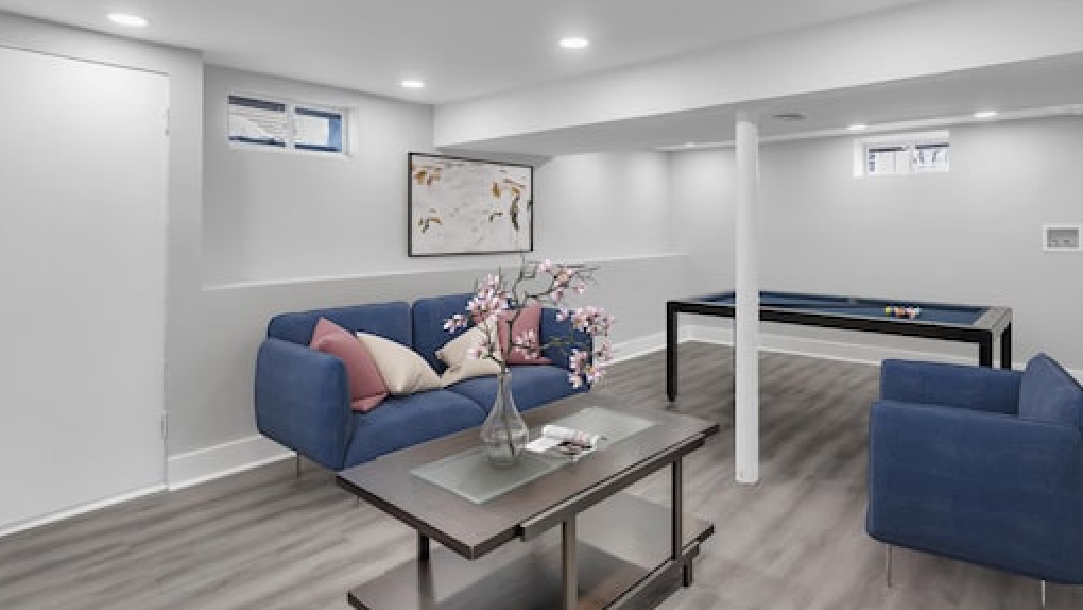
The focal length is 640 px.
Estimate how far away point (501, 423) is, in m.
2.37
